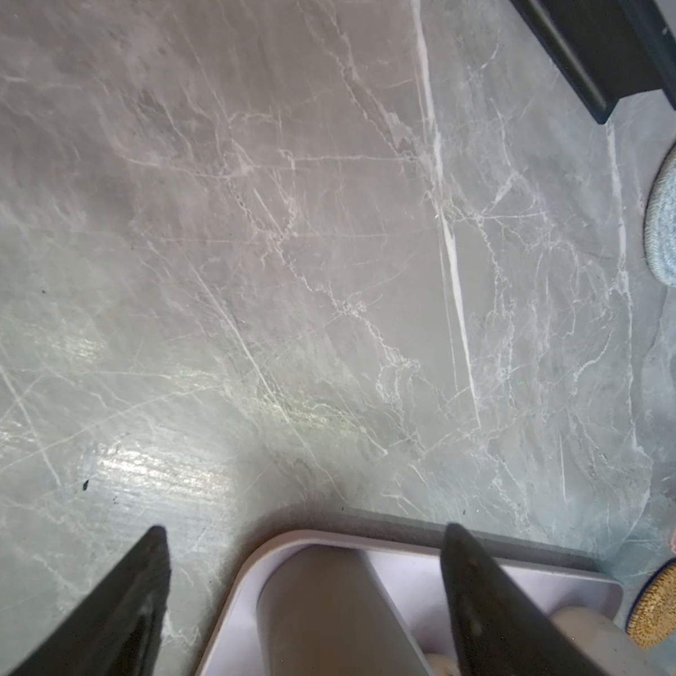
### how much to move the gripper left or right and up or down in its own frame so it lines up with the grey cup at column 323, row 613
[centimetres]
0.7 centimetres right, then 11.9 centimetres down

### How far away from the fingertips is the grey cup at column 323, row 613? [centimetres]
about 12.9 centimetres

